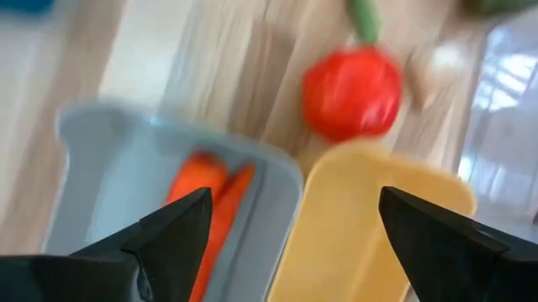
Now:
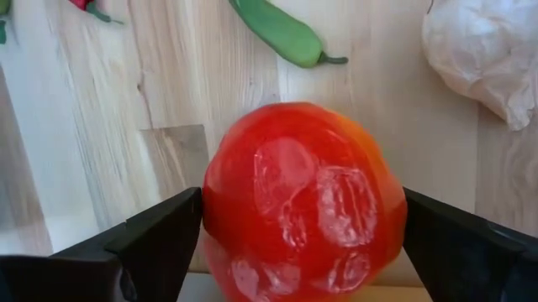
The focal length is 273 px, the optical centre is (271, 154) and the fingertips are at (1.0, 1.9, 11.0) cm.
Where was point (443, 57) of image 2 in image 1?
[423, 69]
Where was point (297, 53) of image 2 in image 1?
[368, 31]
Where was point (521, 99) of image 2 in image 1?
[433, 97]
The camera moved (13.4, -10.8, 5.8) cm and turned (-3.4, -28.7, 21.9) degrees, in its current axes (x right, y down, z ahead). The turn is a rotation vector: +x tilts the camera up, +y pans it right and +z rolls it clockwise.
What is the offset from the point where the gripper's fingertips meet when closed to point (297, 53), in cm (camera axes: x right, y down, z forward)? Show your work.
Same point in image 1: (368, 31)
Lens distortion: small
Without the rotation = (368, 31) rotated by (3.4, 28.7, -21.9) degrees = (489, -106)
Shift in x = 489 - 297 = 192 px
Pixels from centre = 489 - 271 = 218 px
Depth = (focal length * move right - pixels from centre * move ahead) / shift = (273 * 13.4 - 218 * 5.8) / 192 = (3658.2 - 1264.4) / 192 = 2393.8 / 192 = 12.5 cm
Right of the camera = (x - centre x) * depth / focal length = (297 - 271) * 12.5 / 273 = 1.2 cm
Down from the camera = (y - centre y) * depth / focal length = (53 - 154) * 12.5 / 273 = -4.6 cm
Offset = (right, down, depth) - fingertips = (1.2, -4.6, 12.5) - (1.0, 1.9, 11.0) = (0.2, -6.5, 1.5) cm
Between the fingers? no
